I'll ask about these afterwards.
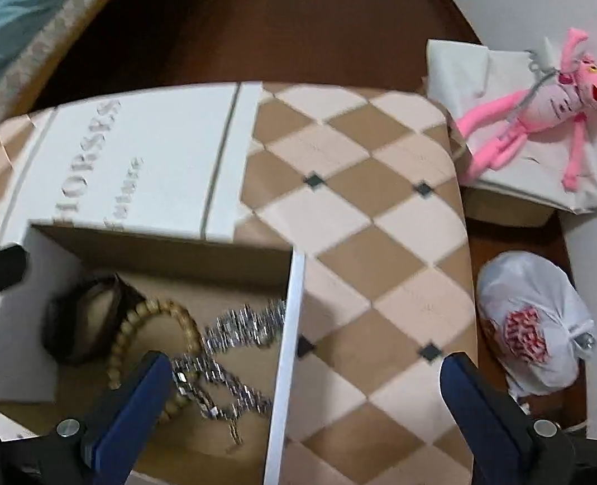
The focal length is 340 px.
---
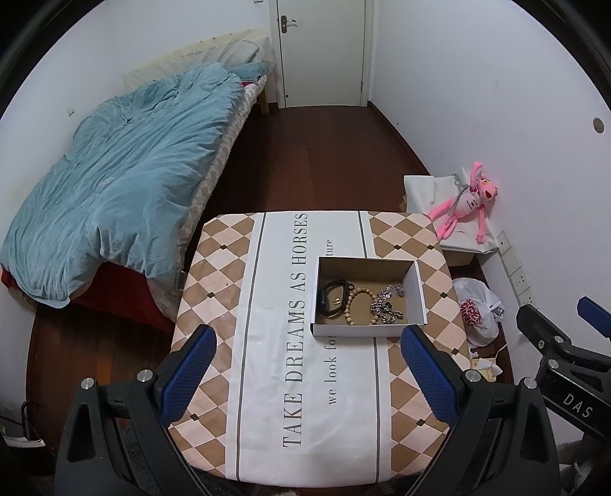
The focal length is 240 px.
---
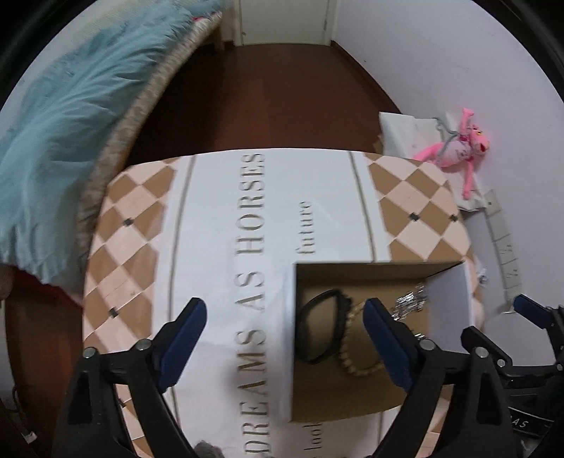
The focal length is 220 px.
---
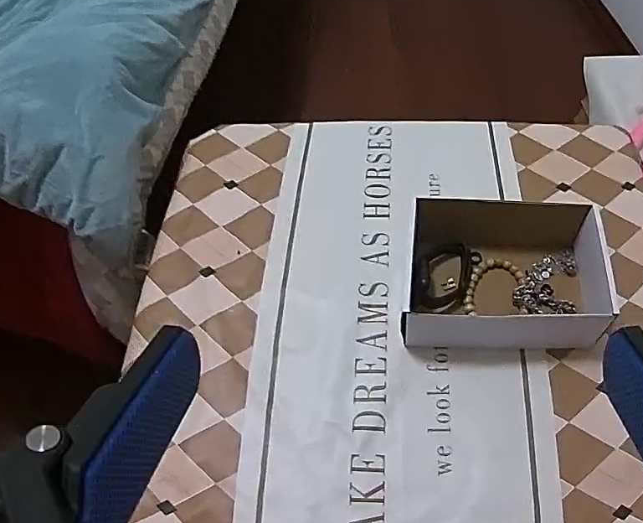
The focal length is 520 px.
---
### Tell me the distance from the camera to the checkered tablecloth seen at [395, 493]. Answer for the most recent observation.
15.3 inches

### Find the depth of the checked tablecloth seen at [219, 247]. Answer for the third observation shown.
8.9 inches

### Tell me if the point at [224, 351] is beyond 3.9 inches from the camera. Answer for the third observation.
yes

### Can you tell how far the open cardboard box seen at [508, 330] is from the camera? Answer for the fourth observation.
16.0 inches

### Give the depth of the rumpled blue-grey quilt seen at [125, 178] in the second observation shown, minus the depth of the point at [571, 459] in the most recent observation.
2.3 inches

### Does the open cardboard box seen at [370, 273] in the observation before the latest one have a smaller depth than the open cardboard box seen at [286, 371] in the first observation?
no

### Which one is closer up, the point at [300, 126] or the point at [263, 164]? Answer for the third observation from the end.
the point at [263, 164]

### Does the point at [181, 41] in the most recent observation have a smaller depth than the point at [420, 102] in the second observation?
yes

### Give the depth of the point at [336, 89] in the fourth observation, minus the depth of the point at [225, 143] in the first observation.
42.5 inches

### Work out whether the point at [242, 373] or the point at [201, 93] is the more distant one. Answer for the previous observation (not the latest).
the point at [201, 93]

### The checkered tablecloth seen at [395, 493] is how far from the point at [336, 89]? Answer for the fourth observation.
45.8 inches

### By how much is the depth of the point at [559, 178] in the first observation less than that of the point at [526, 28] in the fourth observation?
35.4 inches

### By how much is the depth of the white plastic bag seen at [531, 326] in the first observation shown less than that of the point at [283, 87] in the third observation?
24.5 inches

